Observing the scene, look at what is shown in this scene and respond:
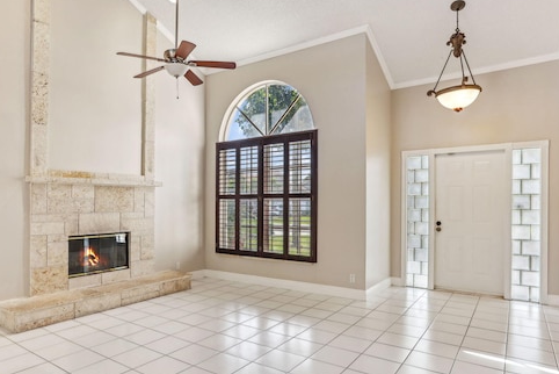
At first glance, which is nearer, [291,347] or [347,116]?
[291,347]

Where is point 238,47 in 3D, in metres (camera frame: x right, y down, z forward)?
(-0.69, -2.25, 5.98)

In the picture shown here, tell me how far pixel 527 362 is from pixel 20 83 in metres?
5.83

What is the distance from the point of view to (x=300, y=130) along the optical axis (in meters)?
5.78

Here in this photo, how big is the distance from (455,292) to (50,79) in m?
6.38

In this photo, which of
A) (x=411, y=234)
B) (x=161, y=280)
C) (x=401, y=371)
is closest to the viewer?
(x=401, y=371)

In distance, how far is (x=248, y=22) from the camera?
537 cm

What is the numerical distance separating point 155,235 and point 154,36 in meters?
3.13

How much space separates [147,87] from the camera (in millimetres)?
5516

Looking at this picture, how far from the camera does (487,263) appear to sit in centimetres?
565

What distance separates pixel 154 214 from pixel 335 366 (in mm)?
3741

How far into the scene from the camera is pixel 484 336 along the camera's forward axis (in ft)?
12.8

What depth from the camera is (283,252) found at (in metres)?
5.78

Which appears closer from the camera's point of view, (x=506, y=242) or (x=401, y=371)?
(x=401, y=371)

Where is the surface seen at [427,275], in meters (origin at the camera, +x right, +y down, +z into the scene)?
(2.33, 1.42, 6.00)

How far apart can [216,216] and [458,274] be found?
402 cm

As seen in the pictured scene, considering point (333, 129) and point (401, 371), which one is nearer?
point (401, 371)

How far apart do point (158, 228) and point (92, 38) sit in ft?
9.39

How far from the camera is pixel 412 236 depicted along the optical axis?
6.16 m

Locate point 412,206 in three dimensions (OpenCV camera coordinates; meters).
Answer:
(2.15, 0.33, 6.19)

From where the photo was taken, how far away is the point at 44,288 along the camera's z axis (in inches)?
164

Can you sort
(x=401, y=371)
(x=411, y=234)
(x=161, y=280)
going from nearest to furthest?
(x=401, y=371) < (x=161, y=280) < (x=411, y=234)

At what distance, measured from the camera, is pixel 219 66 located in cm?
372
